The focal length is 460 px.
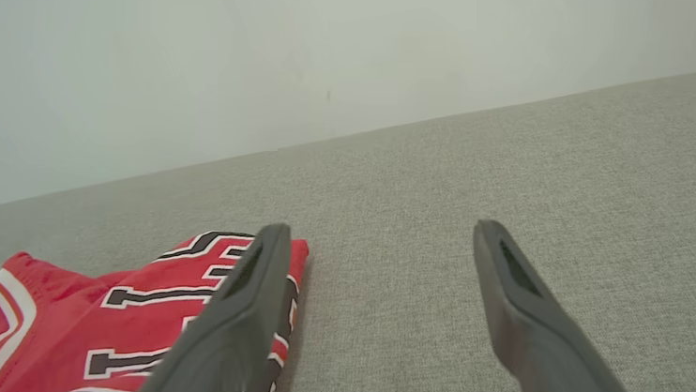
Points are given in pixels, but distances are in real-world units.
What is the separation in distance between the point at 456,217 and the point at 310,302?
10.5 centimetres

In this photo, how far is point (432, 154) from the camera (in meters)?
0.37

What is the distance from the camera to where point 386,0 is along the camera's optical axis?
58.9 centimetres

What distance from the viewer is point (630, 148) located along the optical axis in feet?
1.00

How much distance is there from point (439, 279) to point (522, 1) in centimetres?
46.0

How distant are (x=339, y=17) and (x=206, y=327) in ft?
1.93

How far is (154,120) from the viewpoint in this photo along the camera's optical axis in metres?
0.72

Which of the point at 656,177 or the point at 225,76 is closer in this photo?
the point at 656,177

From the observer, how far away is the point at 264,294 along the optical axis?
0.09 metres

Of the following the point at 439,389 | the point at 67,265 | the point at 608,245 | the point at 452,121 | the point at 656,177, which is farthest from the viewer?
the point at 452,121

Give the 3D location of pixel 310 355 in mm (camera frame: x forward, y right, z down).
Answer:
(227, -19, 79)

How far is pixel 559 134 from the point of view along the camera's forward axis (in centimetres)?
34.9

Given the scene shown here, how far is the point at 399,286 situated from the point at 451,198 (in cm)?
8.6

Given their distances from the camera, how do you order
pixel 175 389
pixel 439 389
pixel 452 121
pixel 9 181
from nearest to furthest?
pixel 175 389 < pixel 439 389 < pixel 452 121 < pixel 9 181

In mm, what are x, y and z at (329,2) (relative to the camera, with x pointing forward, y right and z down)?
(603, -21, -247)

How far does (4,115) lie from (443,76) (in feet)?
2.22

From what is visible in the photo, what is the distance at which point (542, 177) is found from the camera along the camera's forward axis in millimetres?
299

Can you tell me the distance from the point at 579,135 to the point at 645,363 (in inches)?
8.37

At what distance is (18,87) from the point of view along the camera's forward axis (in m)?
0.74

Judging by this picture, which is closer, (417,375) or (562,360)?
(562,360)

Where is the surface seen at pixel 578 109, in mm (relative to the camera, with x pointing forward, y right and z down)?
(383, 200, -77)

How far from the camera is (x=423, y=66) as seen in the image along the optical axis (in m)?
0.62

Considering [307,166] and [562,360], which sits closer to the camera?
[562,360]
